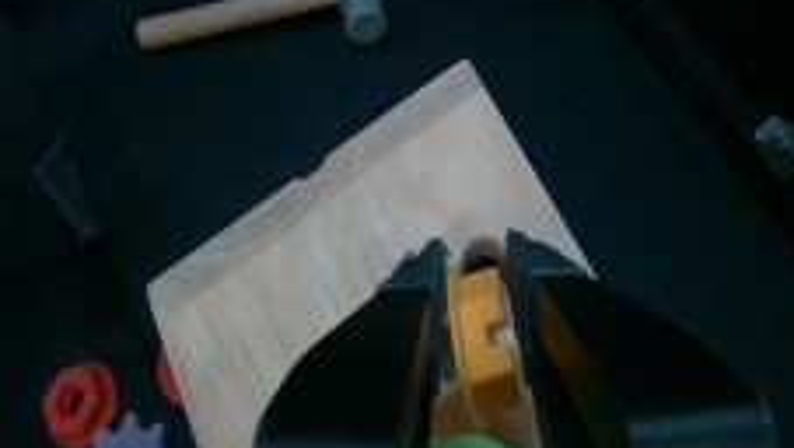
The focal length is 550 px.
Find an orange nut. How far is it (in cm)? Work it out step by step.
Location: (82, 400)
Endpoints: (52, 381), (106, 426)
Apparent size = √((106 - 52)² + (426 - 381)²) = 70 px
Physical size ≈ 3.3 cm
Depth = focal length · physical size / apparent size = 550 · 3.3 / 70 = 25.9 cm
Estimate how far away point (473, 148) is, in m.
0.200
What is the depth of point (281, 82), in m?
0.346
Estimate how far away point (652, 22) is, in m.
0.351
